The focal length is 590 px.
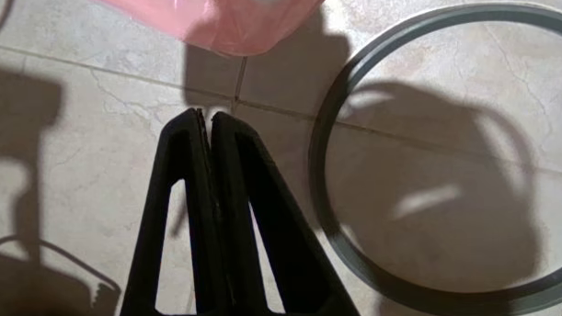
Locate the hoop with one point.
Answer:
(492, 161)

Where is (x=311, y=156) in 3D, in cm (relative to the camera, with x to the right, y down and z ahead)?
(2.2, 0.0, 50.7)

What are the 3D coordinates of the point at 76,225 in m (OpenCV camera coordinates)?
(-0.192, 0.065, 0.530)

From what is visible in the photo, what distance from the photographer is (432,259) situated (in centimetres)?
52.9

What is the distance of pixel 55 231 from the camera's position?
20.98 inches

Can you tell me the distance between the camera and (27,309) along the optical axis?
557 millimetres

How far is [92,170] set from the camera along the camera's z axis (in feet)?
1.693

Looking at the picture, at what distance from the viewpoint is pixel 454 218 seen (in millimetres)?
519

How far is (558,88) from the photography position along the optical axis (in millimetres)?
489

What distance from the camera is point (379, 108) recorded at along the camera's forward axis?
19.51 inches

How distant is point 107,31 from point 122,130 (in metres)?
0.087

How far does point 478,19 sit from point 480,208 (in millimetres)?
150

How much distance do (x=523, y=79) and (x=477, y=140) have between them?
5.5cm

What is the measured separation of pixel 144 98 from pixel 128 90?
0.053 feet

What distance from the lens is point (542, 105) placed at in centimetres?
49.3
